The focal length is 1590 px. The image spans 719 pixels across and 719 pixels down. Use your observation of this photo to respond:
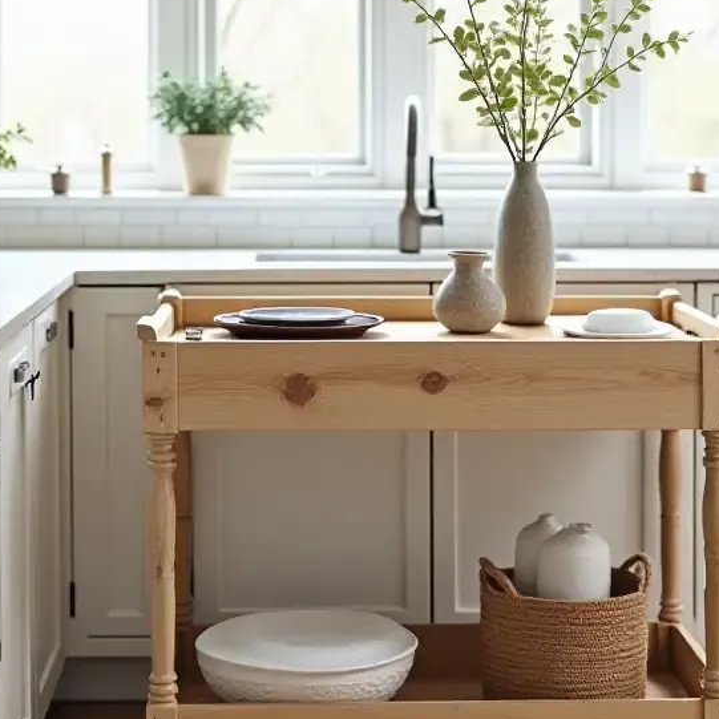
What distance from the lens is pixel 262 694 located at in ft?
10.0

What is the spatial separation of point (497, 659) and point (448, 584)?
58 centimetres

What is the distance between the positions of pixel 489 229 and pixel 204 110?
2.71 ft

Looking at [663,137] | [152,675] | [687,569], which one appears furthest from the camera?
[663,137]

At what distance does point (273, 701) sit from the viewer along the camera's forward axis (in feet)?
9.99

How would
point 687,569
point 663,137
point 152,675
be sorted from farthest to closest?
point 663,137 → point 687,569 → point 152,675

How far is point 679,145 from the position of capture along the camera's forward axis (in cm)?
442

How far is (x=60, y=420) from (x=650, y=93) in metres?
1.90

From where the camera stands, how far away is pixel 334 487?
3.71 metres

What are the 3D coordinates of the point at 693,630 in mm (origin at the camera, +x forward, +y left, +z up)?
(3740, -765, -620)

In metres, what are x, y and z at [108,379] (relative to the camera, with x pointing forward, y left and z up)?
(3.67, 0.58, -0.05)

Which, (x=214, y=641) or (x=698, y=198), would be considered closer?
(x=214, y=641)

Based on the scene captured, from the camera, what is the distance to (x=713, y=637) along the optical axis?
3.05 meters

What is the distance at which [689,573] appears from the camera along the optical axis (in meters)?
3.72

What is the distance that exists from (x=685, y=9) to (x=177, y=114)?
1.44m

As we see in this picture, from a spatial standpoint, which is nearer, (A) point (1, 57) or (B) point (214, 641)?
(B) point (214, 641)

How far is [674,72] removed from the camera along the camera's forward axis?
4.40 m

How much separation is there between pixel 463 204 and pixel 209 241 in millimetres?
686

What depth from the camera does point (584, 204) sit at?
4235mm

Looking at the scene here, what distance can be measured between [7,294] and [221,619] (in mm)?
1008

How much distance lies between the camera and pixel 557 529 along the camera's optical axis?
3266 mm

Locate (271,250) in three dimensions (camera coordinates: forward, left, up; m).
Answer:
(4.18, 0.23, 0.29)

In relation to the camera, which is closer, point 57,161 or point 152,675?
point 152,675
